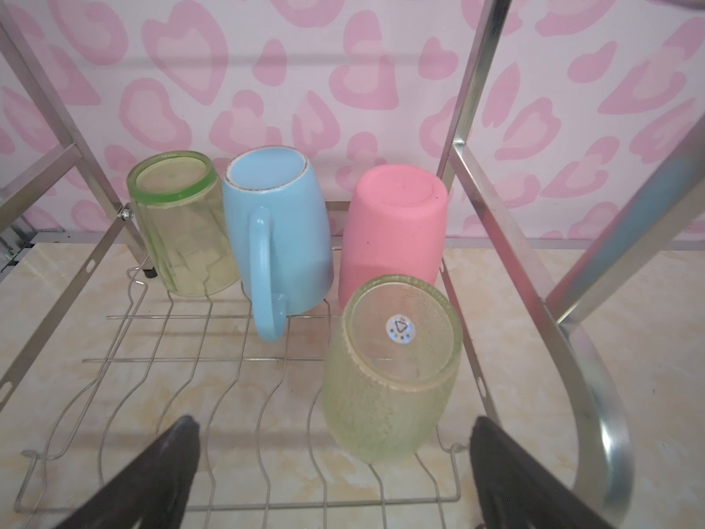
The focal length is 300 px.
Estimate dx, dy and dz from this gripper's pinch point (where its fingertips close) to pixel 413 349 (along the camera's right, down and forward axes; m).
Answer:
(0.033, -0.017, 0.034)

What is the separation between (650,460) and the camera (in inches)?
9.86

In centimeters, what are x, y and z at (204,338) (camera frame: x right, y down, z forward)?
(-14.7, 6.9, 28.2)

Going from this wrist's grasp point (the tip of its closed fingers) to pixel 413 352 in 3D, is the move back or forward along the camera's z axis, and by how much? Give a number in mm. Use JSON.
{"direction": "forward", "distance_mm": 33}

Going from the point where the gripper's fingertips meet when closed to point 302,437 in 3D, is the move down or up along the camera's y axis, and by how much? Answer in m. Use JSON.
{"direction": "down", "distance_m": 0.079}

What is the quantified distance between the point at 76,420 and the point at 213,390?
0.353ft

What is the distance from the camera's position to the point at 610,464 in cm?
11.6

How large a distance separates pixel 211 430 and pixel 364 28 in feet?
1.129

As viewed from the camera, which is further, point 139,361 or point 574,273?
point 139,361

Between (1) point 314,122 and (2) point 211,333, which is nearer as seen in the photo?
(2) point 211,333

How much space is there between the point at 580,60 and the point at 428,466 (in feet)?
1.188

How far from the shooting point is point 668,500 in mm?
235

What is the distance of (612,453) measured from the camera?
11.7 cm

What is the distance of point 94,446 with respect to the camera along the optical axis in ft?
0.711

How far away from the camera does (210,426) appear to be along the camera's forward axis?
0.767 ft

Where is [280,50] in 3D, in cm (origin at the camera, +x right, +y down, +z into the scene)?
(-6.7, -18.3, 26.6)

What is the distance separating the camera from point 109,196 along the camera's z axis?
0.834 feet

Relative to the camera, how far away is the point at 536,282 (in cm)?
15.3

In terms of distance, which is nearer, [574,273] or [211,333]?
[574,273]

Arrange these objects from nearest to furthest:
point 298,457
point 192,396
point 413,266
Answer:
point 413,266, point 298,457, point 192,396

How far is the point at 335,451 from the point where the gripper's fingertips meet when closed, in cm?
16.2

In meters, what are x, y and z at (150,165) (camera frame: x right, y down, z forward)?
(-0.156, -0.072, 0.217)

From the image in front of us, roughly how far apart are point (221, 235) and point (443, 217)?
16.8 centimetres

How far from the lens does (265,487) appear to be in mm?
213

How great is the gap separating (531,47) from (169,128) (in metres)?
0.363

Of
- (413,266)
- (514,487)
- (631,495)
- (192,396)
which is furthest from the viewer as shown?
(192,396)

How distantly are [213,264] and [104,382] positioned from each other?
0.145 m
